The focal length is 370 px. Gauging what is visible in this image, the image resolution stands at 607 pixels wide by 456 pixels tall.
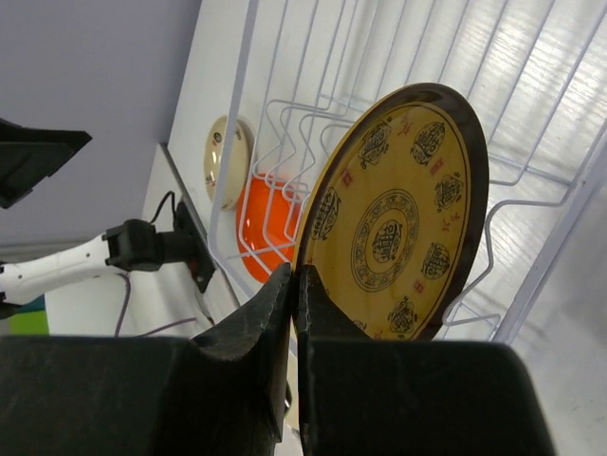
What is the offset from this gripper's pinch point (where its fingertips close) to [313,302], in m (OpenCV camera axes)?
(0.006, 0.002, -0.050)

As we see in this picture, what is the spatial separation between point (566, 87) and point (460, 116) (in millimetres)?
108

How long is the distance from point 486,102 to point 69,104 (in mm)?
783

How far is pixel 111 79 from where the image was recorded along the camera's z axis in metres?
0.741

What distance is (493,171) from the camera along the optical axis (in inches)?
10.67

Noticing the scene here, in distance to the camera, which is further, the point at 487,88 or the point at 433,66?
the point at 433,66

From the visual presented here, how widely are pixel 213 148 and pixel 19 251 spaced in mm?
644

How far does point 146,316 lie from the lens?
3.465 ft

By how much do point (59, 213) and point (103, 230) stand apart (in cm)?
12.2

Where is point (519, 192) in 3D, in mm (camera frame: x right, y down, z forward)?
(145, -24, 258)

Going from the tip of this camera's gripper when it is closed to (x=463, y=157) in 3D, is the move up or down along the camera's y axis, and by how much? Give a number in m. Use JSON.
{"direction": "up", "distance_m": 0.054}

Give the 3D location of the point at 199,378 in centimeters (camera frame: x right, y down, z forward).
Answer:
(-1.1, 1.5, 3.6)

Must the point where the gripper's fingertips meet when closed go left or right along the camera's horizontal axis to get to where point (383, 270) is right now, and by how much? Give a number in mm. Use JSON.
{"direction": "right", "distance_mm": 42}

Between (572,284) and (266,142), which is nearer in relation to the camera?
(572,284)

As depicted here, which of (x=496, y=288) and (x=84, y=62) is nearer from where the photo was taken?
(x=496, y=288)

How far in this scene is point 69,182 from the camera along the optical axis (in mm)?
852

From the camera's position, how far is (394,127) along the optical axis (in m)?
0.164

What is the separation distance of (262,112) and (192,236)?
325 mm

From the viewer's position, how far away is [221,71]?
0.610m

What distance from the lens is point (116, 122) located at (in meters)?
0.807

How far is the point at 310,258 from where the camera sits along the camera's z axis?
0.151 m

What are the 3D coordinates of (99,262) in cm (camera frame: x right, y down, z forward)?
(-36.2, 6.2, 63.0)

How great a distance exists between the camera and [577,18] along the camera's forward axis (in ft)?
0.744

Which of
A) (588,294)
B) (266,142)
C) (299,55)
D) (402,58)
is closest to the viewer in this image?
(588,294)

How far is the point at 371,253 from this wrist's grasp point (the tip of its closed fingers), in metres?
0.047

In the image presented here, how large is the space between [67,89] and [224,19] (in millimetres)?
363

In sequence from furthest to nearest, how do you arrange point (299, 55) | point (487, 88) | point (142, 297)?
1. point (142, 297)
2. point (299, 55)
3. point (487, 88)
